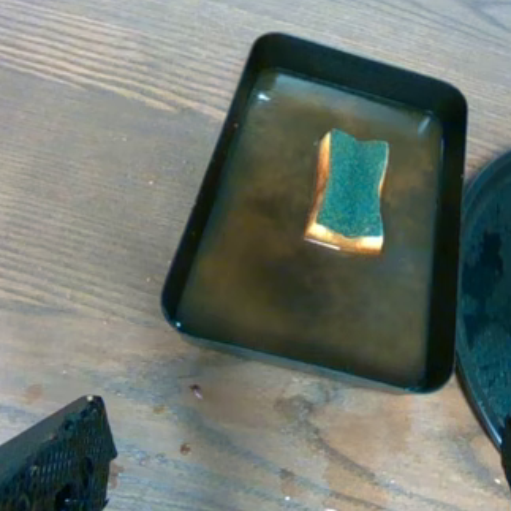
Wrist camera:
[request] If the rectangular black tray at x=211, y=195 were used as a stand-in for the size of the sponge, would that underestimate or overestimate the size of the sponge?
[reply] overestimate
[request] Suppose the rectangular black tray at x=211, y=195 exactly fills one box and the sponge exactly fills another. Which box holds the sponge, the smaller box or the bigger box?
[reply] the smaller box
